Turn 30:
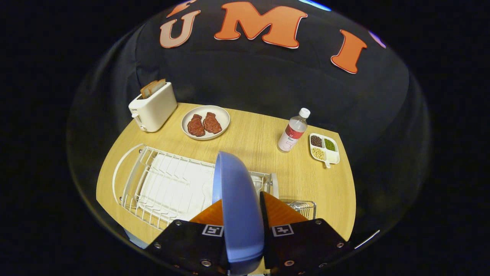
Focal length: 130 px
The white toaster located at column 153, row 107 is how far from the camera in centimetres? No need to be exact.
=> 34 centimetres.
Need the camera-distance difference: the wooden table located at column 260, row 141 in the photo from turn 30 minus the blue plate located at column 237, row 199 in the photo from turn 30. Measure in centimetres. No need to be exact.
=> 36 centimetres.
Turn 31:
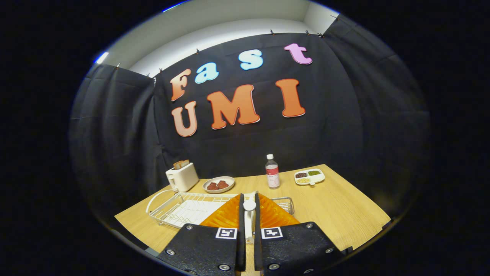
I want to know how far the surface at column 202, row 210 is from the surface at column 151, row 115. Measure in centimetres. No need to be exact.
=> 112 centimetres.
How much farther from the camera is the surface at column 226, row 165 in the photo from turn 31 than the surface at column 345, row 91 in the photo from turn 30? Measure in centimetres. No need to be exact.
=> 49 centimetres.
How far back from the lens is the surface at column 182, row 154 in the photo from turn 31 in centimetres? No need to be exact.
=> 97 centimetres.
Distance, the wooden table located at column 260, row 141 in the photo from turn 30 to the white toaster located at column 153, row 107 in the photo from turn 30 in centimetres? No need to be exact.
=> 43 centimetres.
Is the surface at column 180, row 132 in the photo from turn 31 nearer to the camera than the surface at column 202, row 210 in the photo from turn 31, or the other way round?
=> The surface at column 202, row 210 in the photo from turn 31.
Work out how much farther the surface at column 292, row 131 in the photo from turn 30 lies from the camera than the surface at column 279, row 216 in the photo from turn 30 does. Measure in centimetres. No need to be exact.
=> 26 centimetres.
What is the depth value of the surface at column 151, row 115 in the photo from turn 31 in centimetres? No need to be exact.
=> 93 centimetres.
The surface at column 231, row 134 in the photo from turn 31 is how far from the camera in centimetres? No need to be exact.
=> 86 centimetres.
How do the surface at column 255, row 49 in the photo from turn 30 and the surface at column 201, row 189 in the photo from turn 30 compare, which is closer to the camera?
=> The surface at column 201, row 189 in the photo from turn 30.
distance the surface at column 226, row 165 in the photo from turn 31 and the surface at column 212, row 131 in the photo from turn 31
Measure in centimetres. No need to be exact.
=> 30 centimetres.
